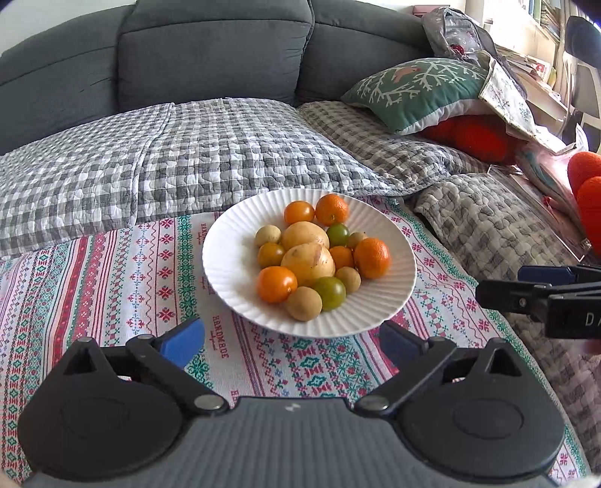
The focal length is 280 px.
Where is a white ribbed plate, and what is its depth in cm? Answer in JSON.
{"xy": [232, 270], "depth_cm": 26.3}
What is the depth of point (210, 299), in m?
0.26
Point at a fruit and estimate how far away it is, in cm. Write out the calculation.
Location: (276, 282)
Opposite edges: (256, 284), (297, 284)
Apparent size = 297 - 256 = 41 px
Physical size ≈ 3.4 cm
Distance = focal length · physical size / apparent size = 280 · 3.4 / 41 = 23.2 cm
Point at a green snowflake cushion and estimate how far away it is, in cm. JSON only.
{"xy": [412, 95], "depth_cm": 43.9}
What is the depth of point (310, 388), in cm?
21.0
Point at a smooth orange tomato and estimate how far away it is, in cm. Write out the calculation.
Location: (299, 210)
Opposite edges: (284, 214), (314, 209)
Apparent size = √((314 - 284)² + (214 - 209)²) = 30 px
Physical size ≈ 3.4 cm
Distance = focal length · physical size / apparent size = 280 · 3.4 / 30 = 31.7 cm
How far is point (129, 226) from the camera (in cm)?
32.8
